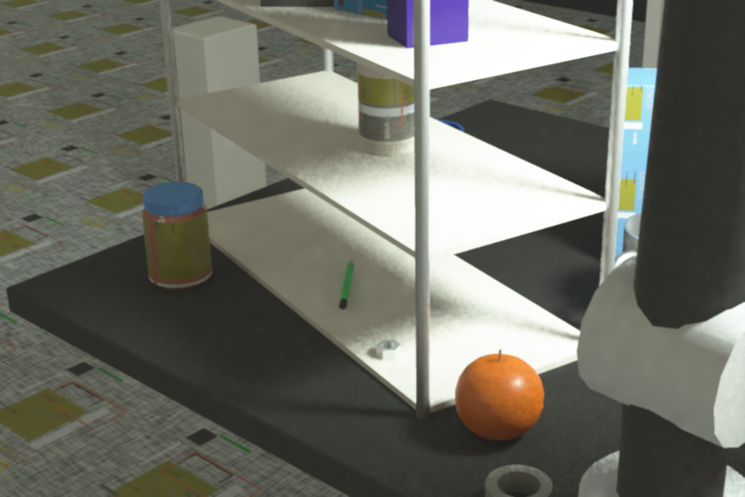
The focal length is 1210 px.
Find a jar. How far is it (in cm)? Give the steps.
Location: (176, 235)
Endpoints: (172, 181), (181, 290)
Span in pixels = √((181 - 172)² + (290 - 181)²) = 109 px
Actual span ≈ 11.1 cm
Distance = focal length × actual span / span in pixels = 1210 × 11.1 / 109 = 123.2 cm
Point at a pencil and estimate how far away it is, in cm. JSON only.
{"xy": [346, 286], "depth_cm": 120.3}
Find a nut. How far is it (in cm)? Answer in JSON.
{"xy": [388, 349], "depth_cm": 107.9}
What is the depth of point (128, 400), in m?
2.181
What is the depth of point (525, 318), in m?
1.150
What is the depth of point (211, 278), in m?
1.257
